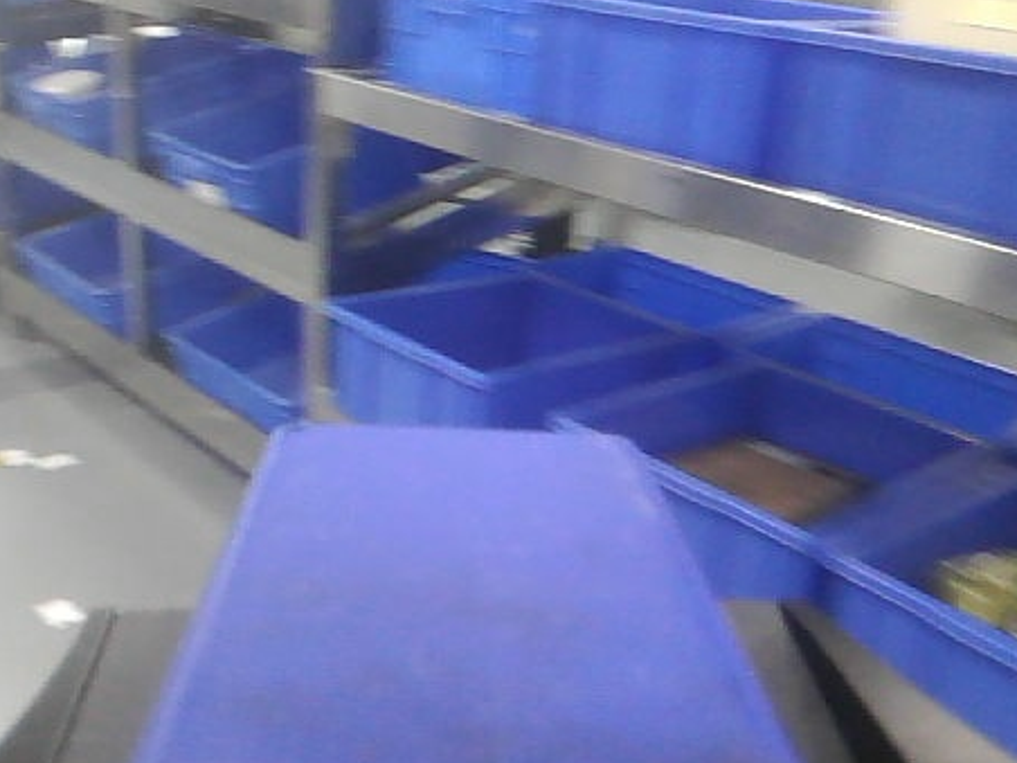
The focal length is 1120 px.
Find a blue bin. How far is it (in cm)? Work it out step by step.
Position in the image: (464, 719)
Opposite edges: (163, 690), (761, 690)
Apparent size = 761 - 163 = 598 px
Real size ≈ 4.3 cm
Distance from the camera = focal length · real size / apparent size = 1120 · 4.3 / 598 = 8.1 cm
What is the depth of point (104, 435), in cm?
235.7
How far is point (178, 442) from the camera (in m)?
2.361
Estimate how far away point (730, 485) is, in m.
1.309
